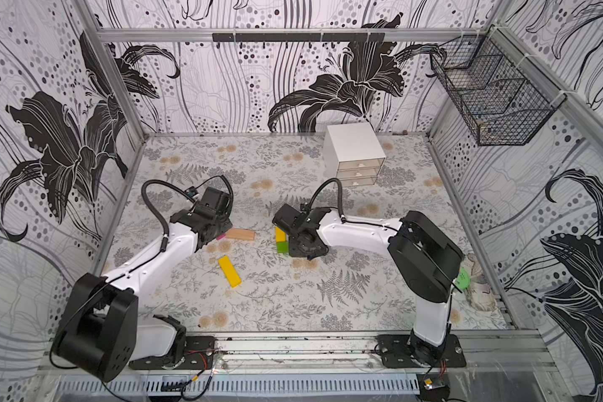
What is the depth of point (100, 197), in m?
0.997
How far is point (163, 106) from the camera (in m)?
1.171
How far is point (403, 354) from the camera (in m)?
0.742
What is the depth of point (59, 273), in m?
0.817
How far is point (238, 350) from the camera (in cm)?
76.9
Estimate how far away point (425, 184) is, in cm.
108.3
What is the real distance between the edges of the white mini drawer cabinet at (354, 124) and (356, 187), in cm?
21.5
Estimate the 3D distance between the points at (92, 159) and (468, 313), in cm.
115.7
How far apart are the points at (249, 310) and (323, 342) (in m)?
0.204
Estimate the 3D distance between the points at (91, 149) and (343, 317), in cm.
87.4
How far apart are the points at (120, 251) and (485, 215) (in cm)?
114.7
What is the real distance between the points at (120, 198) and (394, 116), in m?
1.087
